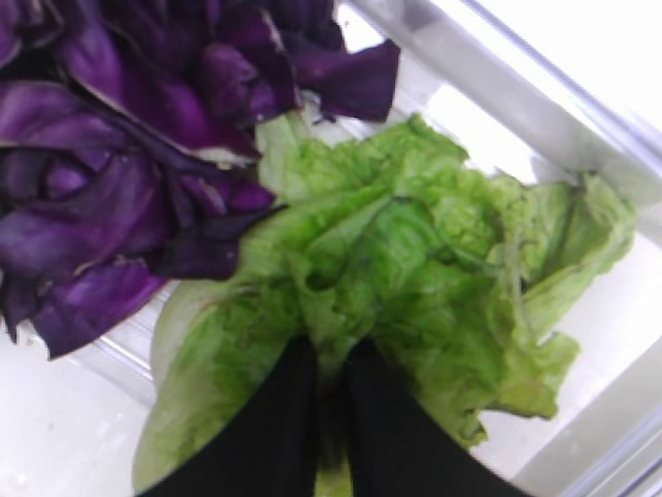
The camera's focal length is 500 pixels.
<question>Compared with the spot at (74,455), is the spot at (565,247) farther from the camera? Reply YES or NO.</question>
<answer>NO</answer>
<question>How far into the scene is the lettuce at (414,269), counting from the camera? Reply in plain English.</question>
<answer>The depth is 0.108m.</answer>
<question>What distance is the spot at (533,382) from the camera at? Reply in plain English.</question>
<answer>The camera is 0.102m from the spot at (533,382).</answer>
<question>Estimate how far the lettuce at (414,269) lies from the spot at (533,382) in the physical scene. Reply in plain English.</question>
<answer>They're about 0.032m apart.</answer>
<question>The spot at (139,21) is it farther from camera than the spot at (219,322)? Reply YES or NO.</question>
<answer>NO</answer>
